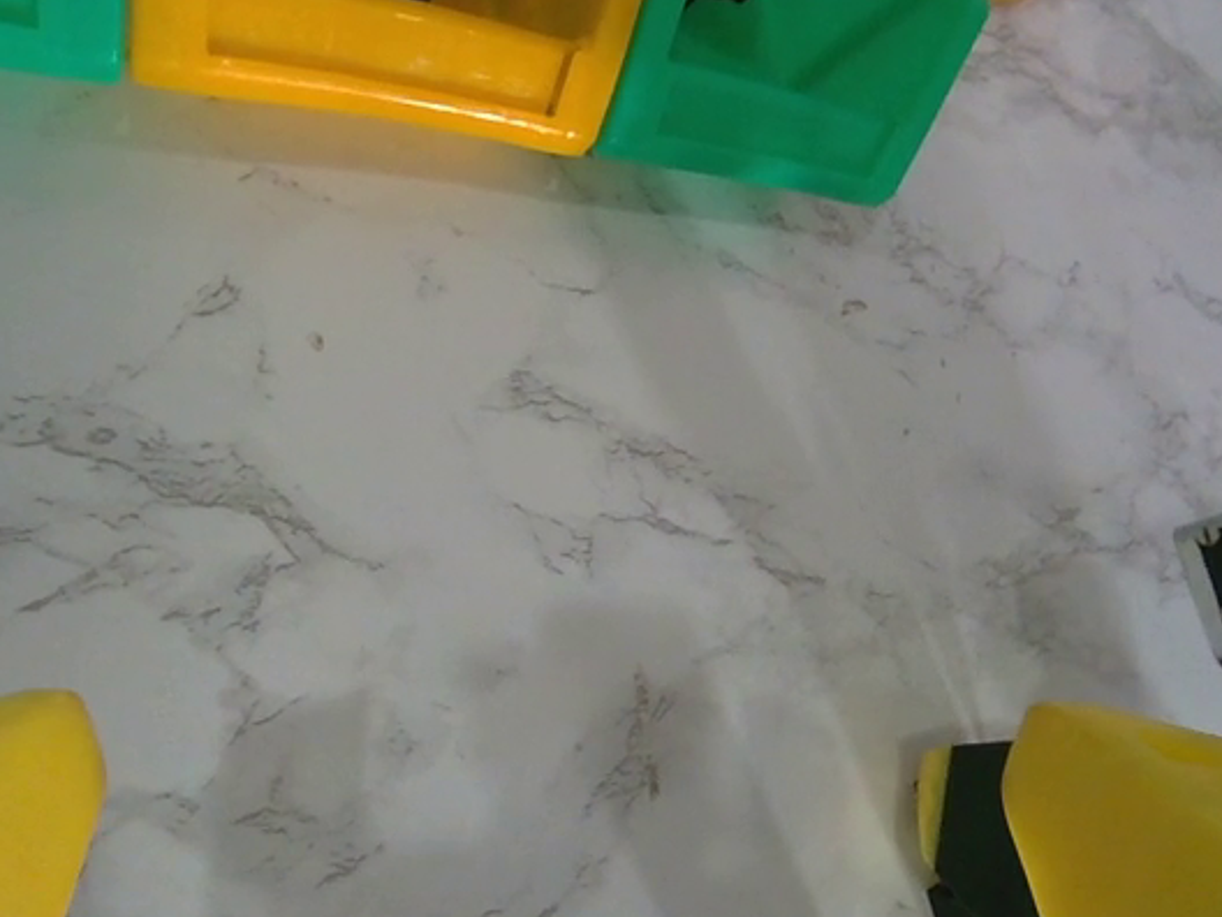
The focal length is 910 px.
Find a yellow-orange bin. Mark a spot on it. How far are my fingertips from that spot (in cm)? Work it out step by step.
Where the fingertips would meet: pixel (552, 744), depth ~ 9.5 cm
Yellow-orange bin: pixel (512, 54), depth ~ 23.2 cm
Forward = object depth - fingertip depth = 23.2 - 9.5 = 13.7 cm
Right of the fingertips ~ -0.9 cm
Down from the fingertips ~ -13.4 cm
Straight-line distance = sqrt(forward**2 + right**2 + down**2) = sqrt(13.7**2 + (-0.9)**2 + (-13.4)**2) = 19.2 cm
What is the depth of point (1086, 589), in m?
0.362
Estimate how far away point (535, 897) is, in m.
0.228
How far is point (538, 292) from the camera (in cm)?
27.1
